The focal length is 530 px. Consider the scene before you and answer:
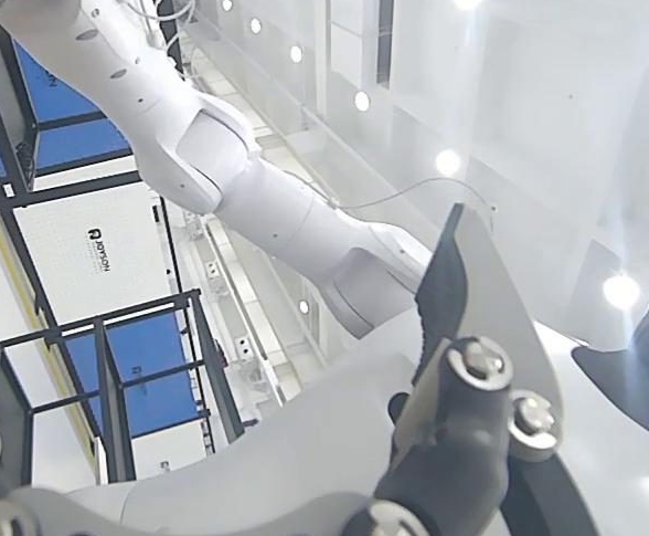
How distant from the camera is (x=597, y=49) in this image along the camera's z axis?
4520 millimetres

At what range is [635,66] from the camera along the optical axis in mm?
4406

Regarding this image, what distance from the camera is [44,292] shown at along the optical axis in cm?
332.4

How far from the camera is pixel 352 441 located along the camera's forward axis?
17.55 inches

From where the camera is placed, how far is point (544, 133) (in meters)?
5.102

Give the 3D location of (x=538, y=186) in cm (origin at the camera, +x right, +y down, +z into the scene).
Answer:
(186.9, -74.2, 515.1)

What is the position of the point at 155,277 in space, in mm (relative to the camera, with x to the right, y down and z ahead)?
(-1159, 86, 3588)

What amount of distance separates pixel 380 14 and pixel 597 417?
6.033m

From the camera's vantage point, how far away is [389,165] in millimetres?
6278

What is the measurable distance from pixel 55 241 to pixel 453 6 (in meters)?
4.296

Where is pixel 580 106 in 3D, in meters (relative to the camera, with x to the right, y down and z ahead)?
(2.119, -1.356, 4.802)

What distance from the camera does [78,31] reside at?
35.0 centimetres

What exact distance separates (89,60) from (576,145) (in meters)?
5.204

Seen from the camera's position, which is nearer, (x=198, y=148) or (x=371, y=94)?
(x=198, y=148)

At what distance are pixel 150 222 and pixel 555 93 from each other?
12.090 ft

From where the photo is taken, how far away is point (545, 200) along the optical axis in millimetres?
5116

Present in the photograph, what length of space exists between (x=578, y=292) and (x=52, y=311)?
14.489ft

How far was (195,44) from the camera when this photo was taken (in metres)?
6.954

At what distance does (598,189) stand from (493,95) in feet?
4.011
